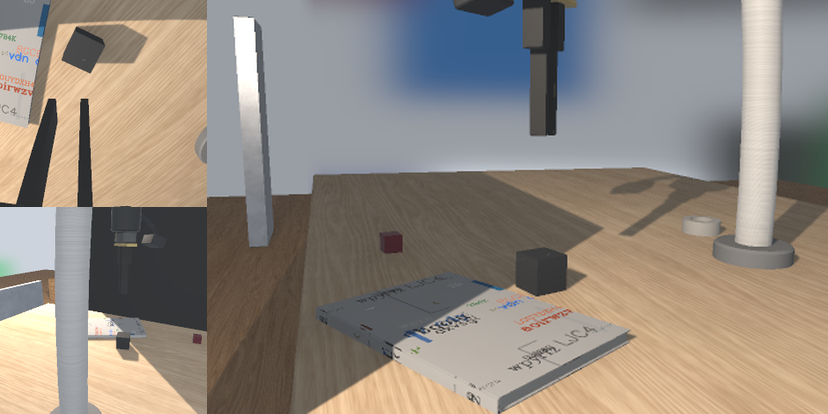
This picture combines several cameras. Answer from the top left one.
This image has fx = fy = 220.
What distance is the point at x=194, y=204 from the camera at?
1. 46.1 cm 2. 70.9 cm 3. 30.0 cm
1
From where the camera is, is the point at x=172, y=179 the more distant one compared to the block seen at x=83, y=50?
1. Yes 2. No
1
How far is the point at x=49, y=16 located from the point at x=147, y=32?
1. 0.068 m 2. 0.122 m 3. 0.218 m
2
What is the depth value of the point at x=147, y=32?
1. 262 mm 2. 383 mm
1
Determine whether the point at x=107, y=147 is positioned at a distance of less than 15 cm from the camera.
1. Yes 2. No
2
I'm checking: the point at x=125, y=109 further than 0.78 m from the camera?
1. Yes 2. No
2
